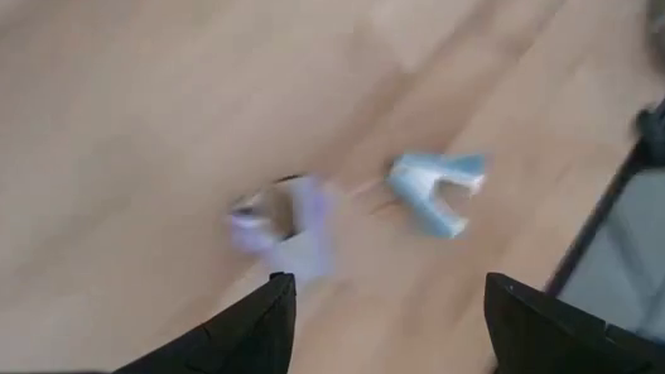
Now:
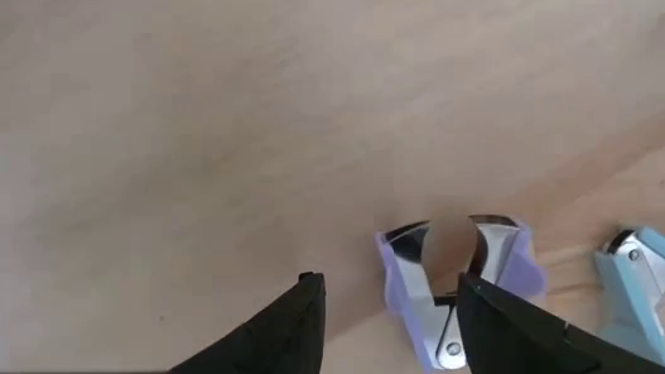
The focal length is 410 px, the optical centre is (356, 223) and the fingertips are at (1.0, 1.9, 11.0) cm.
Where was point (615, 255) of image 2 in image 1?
[390, 176]
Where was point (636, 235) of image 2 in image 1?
[399, 160]
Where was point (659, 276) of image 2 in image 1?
[422, 179]
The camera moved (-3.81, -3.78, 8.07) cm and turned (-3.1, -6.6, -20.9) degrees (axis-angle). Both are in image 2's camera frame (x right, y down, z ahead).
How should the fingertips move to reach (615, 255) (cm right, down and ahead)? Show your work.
Match in image 1: (390, 176)
Lens distortion: small
Without the rotation = (390, 176) rotated by (3.1, 6.6, 20.9) degrees = (457, 177)
Disparity in x = 457 − 615 = -158 px
Pixels from centre = 457 − 356 = 101 px
Depth = (focal length × move right − pixels from centre × move ahead) / disparity = (410 × (-3.81) − 101 × 8.07) / (-158) = (-1562.1 − 815.07) / (-158) = -2377.17 / (-158) = 15.0 cm
Right of the camera = (x − centre x) × depth / focal length = (615 − 356) × 15.0 / 410 = 9.5 cm
Down from the camera = (y − centre y) × depth / focal length = (255 − 223) × 15.0 / 410 = 1.2 cm
From the fingertips = (right, down, depth) − fingertips = (9.5, 1.2, 15.0) − (1.0, 1.9, 11.0) = (8.5, -0.7, 4.0) cm
Is that point where the fingertips would close? no
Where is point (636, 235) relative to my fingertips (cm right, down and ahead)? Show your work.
Match in image 1: (399, 160)
Lens distortion: small
Without the rotation = (399, 160) rotated by (3.1, 6.6, 20.9) degrees = (472, 165)
Disparity in x = 472 − 636 = -164 px
Pixels from centre = 472 − 356 = 116 px
Depth = (focal length × move right − pixels from centre × move ahead) / disparity = (410 × (-3.81) − 116 × 8.07) / (-164) = (-1562.1 − 936.12) / (-164) = -2498.22 / (-164) = 15.2 cm
Right of the camera = (x − centre x) × depth / focal length = (636 − 356) × 15.2 / 410 = 10.4 cm
Down from the camera = (y − centre y) × depth / focal length = (235 − 223) × 15.2 / 410 = 0.4 cm
From the fingertips = (right, down, depth) − fingertips = (10.4, 0.4, 15.2) − (1.0, 1.9, 11.0) = (9.4, -1.5, 4.2) cm
Is that point where the fingertips would close? no
